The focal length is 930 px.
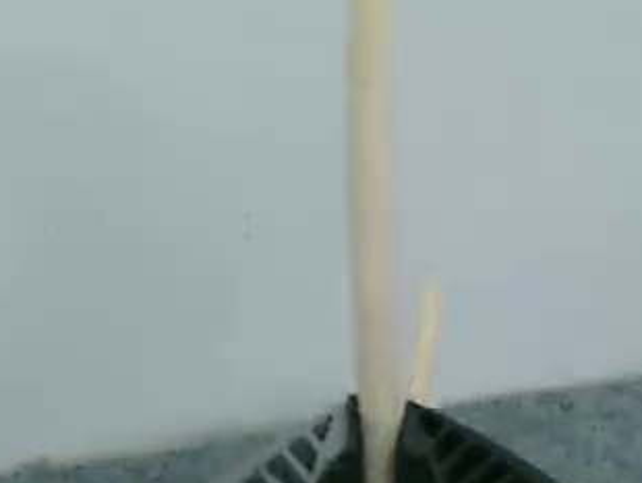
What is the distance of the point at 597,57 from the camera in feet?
1.428

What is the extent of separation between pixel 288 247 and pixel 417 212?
6.6 cm

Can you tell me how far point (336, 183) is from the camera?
1.360ft

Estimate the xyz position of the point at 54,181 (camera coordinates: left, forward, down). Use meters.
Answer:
(0.097, 0.360, -0.022)

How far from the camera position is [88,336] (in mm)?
408

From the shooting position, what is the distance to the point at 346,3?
358mm

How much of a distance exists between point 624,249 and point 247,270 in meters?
0.238

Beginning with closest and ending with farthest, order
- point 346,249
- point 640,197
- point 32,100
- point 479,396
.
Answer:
point 32,100, point 346,249, point 640,197, point 479,396

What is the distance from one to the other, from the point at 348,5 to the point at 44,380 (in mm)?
203

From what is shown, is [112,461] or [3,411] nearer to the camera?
[3,411]

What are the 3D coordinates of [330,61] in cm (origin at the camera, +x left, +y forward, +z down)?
(-0.4, 37.7, -7.2)

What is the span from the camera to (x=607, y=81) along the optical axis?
447mm

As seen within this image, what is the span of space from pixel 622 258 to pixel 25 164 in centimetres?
34.0

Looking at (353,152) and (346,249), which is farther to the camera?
(346,249)

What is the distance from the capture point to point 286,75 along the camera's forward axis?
37.3cm

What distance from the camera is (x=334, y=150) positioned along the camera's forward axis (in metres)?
0.403

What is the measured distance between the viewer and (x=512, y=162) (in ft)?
1.487

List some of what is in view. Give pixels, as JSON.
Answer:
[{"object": "single chopstick", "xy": [373, 193]}]
